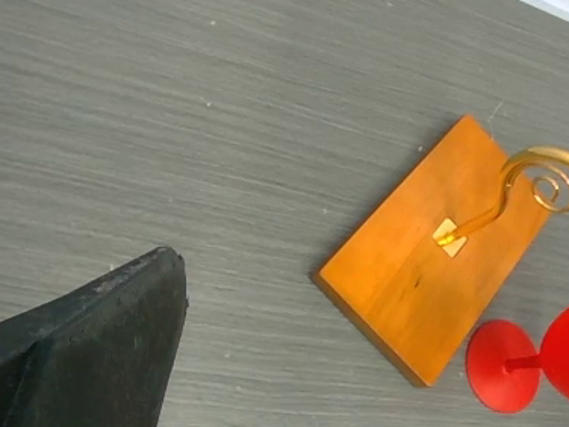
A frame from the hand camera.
Estimate the distance between the camera and pixel (348, 244).
Answer: about 494 millimetres
please estimate depth for pixel (143, 187)
Answer: about 478 millimetres
Camera-to-pixel (44, 17) range?
Answer: about 491 millimetres
Which object lies further away from the lens, pixel (23, 300) or pixel (407, 232)?
Answer: pixel (407, 232)
How far is it from pixel (23, 300) over to pixel (407, 232)?
Answer: about 271 millimetres
Tell me the distance from the camera to pixel (17, 205).
Answer: about 449 millimetres
